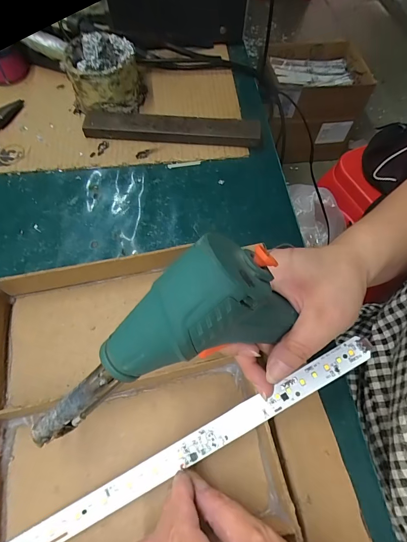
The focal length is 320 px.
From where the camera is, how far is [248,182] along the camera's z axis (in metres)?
0.369

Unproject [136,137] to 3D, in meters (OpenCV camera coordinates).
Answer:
(-0.080, -0.160, 0.386)

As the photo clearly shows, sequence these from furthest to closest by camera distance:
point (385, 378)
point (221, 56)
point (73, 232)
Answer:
point (221, 56) > point (73, 232) > point (385, 378)

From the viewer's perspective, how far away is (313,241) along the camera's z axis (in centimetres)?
77.5

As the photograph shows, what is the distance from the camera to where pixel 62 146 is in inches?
15.08

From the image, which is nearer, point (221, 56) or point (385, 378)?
point (385, 378)

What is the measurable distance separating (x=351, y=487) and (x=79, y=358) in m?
0.235

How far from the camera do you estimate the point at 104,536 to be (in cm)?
22.3

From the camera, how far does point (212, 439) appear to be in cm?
22.6

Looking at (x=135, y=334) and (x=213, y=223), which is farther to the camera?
(x=213, y=223)

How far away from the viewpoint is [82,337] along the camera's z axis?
287 millimetres

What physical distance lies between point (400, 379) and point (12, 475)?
0.958ft

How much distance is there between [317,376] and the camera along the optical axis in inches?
8.97

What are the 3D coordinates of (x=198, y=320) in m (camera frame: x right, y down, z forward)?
(-0.002, 0.022, 0.146)

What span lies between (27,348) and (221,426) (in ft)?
0.587

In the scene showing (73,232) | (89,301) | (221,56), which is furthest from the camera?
(221,56)

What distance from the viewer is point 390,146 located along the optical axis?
2.351ft

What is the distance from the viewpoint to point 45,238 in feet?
1.100

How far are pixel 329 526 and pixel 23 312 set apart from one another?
0.295m

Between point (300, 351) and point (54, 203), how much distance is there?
29.7 cm

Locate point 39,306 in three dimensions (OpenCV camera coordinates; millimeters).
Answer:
(-150, 32, 295)

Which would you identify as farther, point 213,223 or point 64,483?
point 213,223

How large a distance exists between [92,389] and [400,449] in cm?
19.9
